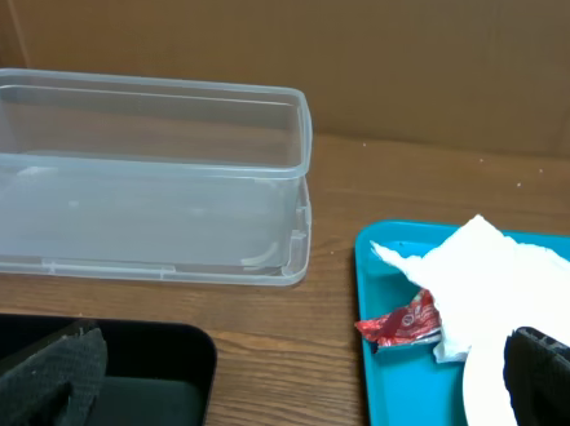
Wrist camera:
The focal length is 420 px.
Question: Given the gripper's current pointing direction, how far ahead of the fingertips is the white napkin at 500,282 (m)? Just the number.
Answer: 0.199

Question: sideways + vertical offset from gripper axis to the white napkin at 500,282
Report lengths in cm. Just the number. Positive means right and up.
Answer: (15.3, -13.7)

